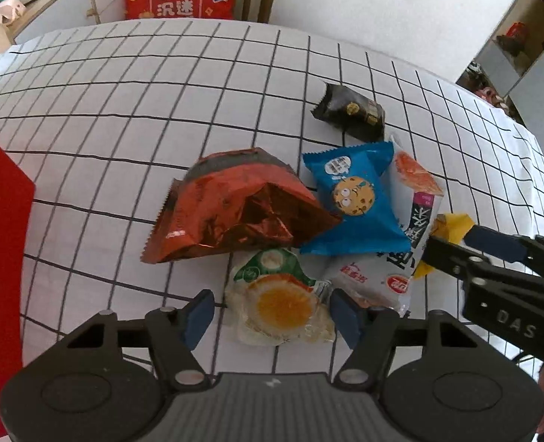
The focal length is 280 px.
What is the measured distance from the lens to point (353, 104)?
0.686 feet

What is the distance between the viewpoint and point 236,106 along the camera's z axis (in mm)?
231

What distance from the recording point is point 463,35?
0.686 meters

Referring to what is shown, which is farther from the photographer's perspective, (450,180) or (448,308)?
(450,180)

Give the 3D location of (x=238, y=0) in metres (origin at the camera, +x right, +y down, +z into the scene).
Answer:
(-0.106, -0.687, 0.666)

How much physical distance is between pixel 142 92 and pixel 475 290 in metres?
0.296

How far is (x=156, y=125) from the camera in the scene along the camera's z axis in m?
0.214

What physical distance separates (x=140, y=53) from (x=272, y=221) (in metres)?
0.263

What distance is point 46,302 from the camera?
0.147 meters

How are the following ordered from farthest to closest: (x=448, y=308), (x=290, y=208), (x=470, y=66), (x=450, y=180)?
(x=470, y=66) > (x=450, y=180) > (x=448, y=308) > (x=290, y=208)

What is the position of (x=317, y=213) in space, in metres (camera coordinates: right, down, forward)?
(0.024, -0.004, 0.147)

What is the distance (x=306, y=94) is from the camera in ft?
0.816

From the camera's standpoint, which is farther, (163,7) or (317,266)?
(163,7)

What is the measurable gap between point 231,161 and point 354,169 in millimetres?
76

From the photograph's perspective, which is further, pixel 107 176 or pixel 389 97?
pixel 389 97

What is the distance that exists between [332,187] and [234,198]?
6.6 cm

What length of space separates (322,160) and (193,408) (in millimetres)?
177

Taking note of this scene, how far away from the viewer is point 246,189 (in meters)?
0.136

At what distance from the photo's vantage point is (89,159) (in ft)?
0.636

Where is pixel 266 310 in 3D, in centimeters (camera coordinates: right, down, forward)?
(-0.3, 4.5, 13.5)

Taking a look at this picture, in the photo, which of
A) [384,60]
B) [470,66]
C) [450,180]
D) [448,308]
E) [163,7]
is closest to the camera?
[448,308]

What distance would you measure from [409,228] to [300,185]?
0.077m

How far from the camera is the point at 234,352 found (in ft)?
0.519
